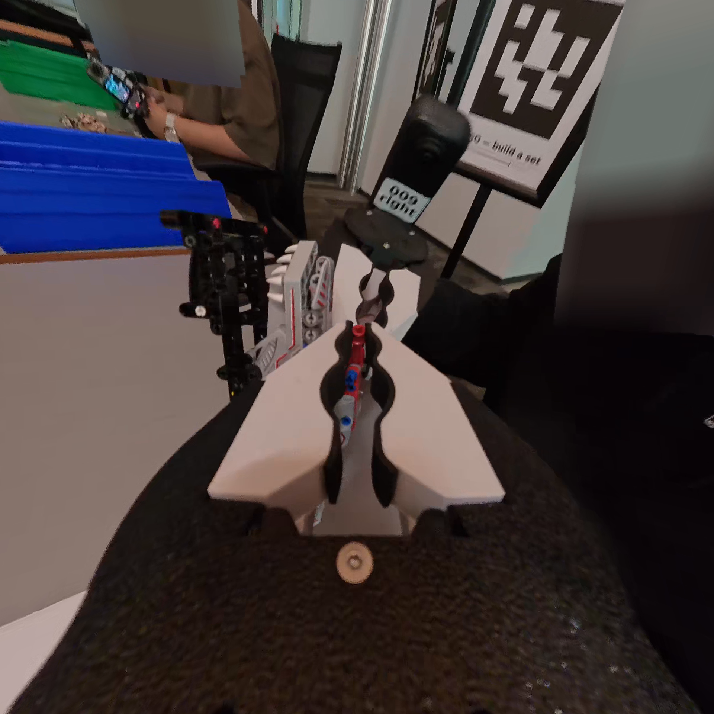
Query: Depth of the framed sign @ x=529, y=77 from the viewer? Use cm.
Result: 47.9 cm
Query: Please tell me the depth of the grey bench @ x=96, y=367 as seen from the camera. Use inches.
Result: 11.6 in
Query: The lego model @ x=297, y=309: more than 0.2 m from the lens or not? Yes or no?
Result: No
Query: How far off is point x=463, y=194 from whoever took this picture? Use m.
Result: 2.676 m
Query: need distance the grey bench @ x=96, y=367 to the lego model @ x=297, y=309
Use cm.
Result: 27.9 cm
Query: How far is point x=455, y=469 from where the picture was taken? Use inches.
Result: 2.8 in
